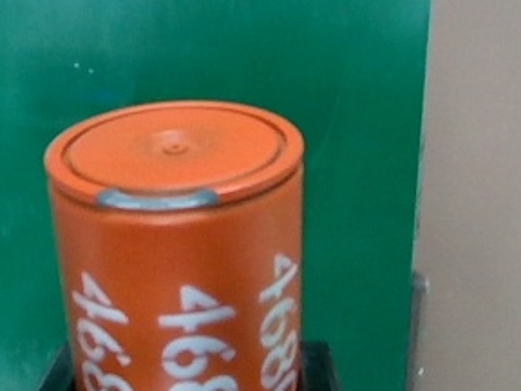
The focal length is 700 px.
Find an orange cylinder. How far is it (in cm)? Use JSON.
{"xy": [174, 198], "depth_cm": 11.1}
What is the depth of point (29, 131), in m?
0.196
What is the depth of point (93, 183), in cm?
11.6
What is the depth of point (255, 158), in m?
0.123
